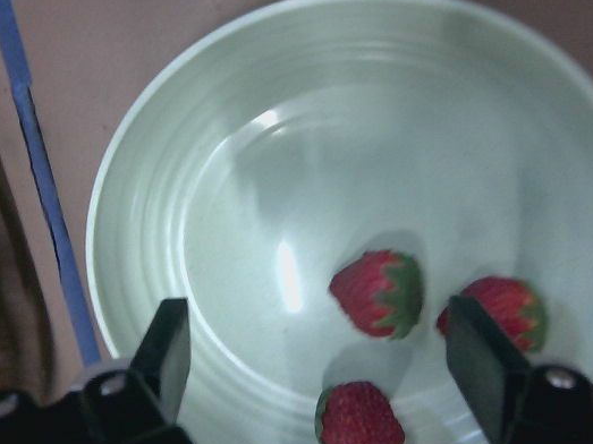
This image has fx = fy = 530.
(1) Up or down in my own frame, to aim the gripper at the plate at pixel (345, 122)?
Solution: Up
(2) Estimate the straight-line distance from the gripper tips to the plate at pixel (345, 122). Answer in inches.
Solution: About 2.8 in
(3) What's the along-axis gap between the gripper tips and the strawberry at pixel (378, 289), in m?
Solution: About 0.026 m
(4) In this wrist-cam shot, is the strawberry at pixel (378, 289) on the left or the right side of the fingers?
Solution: Right
